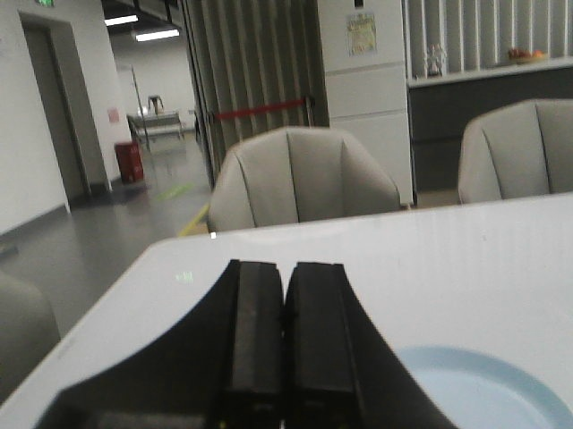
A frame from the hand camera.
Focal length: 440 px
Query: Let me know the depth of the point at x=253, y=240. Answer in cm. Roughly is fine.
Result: approx. 87 cm
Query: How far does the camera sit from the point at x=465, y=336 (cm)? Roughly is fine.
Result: approx. 48 cm
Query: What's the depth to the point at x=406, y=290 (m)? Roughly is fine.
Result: approx. 0.59 m
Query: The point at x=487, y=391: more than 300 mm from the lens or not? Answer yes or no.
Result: yes
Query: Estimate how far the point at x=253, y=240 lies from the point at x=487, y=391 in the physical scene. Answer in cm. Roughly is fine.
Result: approx. 54 cm
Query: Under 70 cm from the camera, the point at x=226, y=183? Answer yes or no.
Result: no
